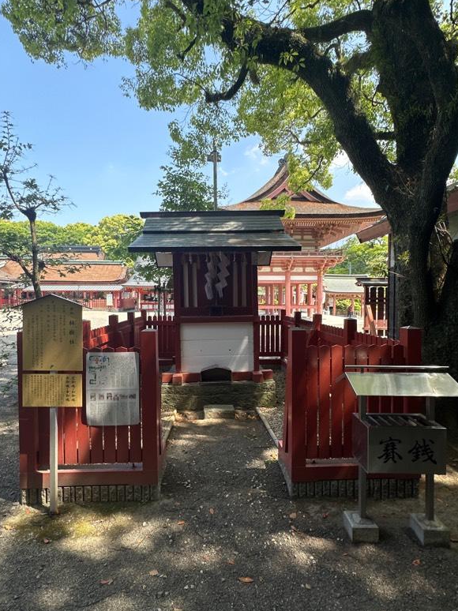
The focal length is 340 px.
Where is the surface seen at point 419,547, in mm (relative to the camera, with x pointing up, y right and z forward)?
(-1856, 1460, 2605)

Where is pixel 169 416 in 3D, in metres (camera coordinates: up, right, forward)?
(-1.96, -1.06, 5.93)

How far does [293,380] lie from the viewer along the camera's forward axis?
3.19 meters

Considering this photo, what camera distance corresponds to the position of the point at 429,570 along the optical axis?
238 cm

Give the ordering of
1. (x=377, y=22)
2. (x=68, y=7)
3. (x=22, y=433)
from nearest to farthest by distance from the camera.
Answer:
(x=22, y=433)
(x=377, y=22)
(x=68, y=7)

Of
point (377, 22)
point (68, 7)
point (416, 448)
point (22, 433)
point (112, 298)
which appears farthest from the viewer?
point (112, 298)

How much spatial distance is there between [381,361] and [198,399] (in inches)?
153

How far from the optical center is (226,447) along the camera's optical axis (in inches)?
179

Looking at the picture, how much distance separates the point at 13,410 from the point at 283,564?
562 cm

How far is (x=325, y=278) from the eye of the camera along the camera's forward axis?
145 feet

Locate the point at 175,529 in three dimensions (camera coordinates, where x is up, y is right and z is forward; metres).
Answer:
(-1.89, -0.45, 2.83)

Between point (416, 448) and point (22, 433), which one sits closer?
point (416, 448)

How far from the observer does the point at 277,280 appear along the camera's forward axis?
60.2ft

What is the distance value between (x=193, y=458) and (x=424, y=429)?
2.71 metres

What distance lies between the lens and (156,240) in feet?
20.6

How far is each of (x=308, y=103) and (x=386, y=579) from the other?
9.25 meters

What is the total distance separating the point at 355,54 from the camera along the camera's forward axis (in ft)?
22.4

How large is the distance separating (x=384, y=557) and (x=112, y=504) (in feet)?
7.68

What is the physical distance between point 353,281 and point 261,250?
4009cm

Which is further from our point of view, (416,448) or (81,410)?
(81,410)

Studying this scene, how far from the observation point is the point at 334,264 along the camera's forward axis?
1899 cm

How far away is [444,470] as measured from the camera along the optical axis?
8.30ft

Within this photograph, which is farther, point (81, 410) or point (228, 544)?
point (81, 410)
